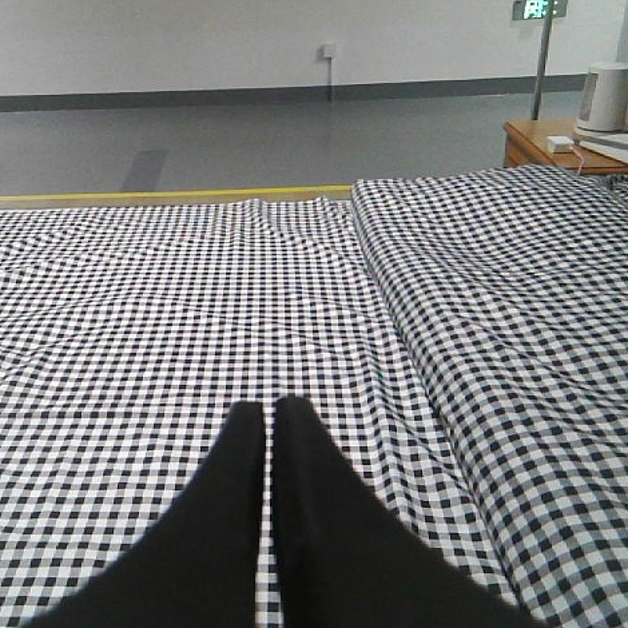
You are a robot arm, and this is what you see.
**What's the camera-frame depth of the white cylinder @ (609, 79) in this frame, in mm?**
1859

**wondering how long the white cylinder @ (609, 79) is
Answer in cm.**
19

